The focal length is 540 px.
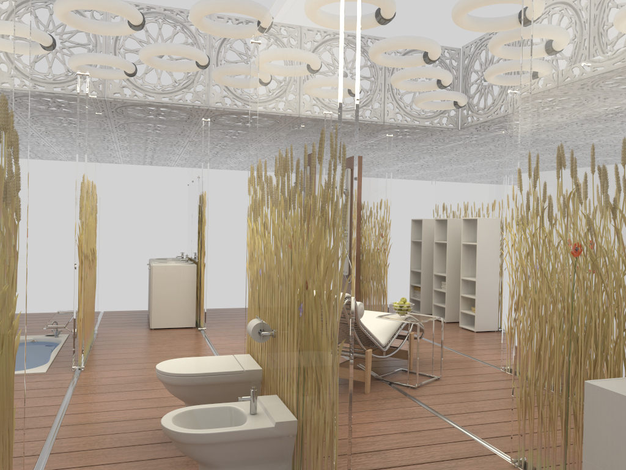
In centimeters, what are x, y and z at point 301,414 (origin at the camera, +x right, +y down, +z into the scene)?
(-6, 83, 252)

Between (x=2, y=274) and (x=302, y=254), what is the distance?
1.23 m

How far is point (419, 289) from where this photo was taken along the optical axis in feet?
27.7

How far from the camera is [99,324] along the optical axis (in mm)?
6998

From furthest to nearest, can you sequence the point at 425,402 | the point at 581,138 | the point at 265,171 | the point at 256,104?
the point at 425,402 > the point at 256,104 > the point at 265,171 > the point at 581,138

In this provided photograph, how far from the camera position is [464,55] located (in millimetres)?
7999

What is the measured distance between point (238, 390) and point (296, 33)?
2053 mm

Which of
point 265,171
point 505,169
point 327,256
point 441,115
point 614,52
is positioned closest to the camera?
point 327,256

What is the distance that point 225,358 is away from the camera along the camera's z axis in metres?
3.52

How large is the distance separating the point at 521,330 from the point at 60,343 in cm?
483

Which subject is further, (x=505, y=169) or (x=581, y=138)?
(x=505, y=169)

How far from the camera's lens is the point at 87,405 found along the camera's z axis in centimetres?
384

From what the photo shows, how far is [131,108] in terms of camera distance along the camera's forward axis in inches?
275

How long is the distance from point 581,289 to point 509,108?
113 inches

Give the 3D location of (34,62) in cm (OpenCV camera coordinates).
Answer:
(-325, -201, 632)

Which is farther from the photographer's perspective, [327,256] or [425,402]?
[425,402]

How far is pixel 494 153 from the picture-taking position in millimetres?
7178

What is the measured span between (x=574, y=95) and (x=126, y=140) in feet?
27.9

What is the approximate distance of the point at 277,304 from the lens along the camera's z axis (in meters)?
2.98

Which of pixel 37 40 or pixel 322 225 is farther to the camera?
pixel 37 40

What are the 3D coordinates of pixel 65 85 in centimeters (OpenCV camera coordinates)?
(-294, -176, 643)

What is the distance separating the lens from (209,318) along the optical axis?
24.9ft

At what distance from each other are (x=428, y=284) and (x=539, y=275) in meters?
5.55
